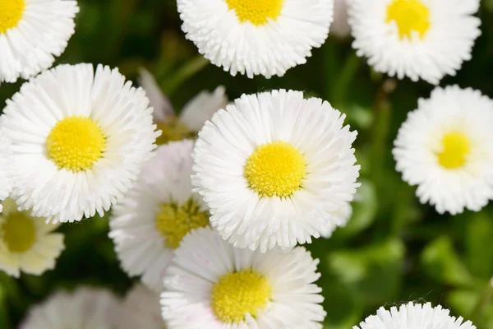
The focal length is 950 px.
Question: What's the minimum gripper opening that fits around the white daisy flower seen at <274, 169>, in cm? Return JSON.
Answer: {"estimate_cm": 2.8}

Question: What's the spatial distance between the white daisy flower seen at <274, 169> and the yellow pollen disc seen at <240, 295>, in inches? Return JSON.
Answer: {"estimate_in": 0.9}

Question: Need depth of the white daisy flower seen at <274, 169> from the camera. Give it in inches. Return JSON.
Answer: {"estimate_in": 6.2}

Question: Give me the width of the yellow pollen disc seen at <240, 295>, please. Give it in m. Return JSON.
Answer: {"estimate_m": 0.011}

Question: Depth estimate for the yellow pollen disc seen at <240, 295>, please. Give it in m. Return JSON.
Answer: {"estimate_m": 0.164}

